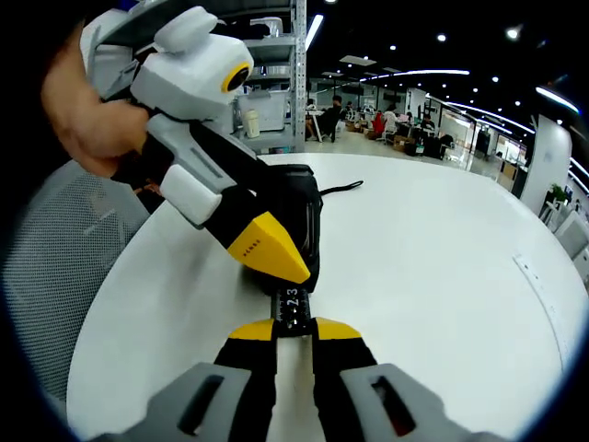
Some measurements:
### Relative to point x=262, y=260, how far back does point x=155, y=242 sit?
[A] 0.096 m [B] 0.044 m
[A] 0.096 m

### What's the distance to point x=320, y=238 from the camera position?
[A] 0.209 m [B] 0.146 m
[A] 0.209 m

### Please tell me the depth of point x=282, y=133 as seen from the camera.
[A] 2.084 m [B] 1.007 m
[B] 1.007 m

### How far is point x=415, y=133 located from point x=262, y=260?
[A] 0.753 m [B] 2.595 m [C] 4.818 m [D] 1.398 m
[C] 4.818 m

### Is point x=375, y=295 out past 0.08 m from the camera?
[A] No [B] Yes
[B] Yes

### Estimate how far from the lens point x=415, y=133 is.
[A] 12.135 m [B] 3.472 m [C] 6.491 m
[B] 3.472 m

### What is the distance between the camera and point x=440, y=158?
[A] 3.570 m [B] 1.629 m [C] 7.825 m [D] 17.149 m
[A] 3.570 m

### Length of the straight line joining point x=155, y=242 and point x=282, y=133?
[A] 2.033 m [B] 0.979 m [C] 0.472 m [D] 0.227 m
[B] 0.979 m

